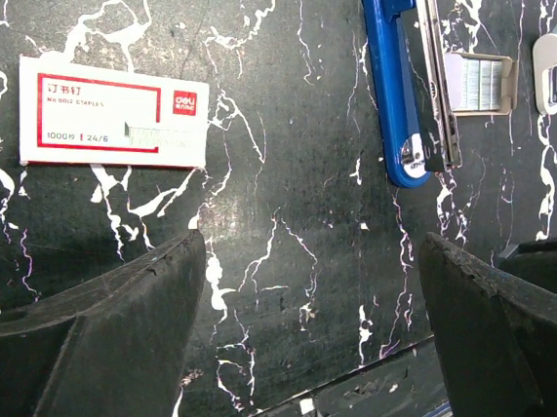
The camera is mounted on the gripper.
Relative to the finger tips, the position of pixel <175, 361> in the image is lower.
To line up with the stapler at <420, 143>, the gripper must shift right.
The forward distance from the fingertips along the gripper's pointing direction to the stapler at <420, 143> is 4.0 in.
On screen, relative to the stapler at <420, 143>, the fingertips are lower.
